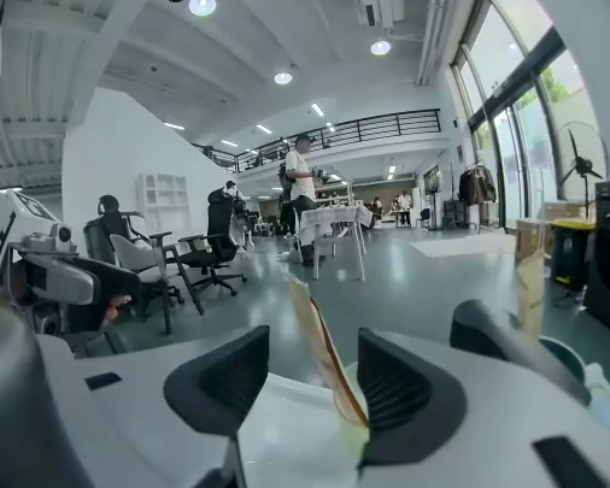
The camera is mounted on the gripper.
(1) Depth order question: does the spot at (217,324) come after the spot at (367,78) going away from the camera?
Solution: no
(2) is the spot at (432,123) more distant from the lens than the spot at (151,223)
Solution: yes
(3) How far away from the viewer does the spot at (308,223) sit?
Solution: The depth is 1.70 meters.
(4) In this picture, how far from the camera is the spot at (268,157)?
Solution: Roughly 6.28 meters from the viewpoint.
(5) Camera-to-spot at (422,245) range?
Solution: Approximately 2.67 meters.
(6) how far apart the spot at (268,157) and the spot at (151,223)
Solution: Roughly 4.86 meters in a straight line.
